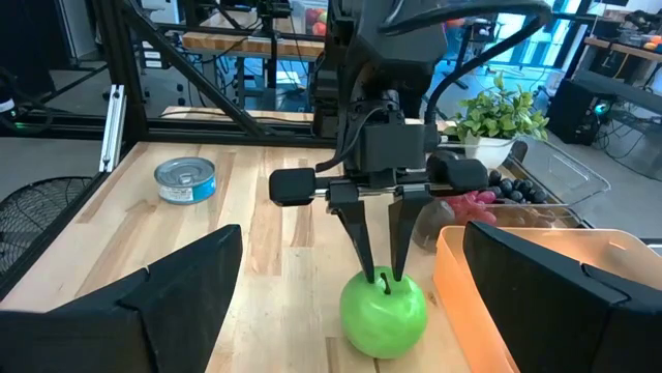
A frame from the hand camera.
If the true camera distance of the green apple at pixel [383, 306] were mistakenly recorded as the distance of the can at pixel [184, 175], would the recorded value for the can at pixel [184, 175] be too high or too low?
Too low
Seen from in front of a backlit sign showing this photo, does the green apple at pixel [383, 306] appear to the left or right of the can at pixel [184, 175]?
Right
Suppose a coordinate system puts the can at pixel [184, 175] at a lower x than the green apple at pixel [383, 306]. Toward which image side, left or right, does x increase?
Right
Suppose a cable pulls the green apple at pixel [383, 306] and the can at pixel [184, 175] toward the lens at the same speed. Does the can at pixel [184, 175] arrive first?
No
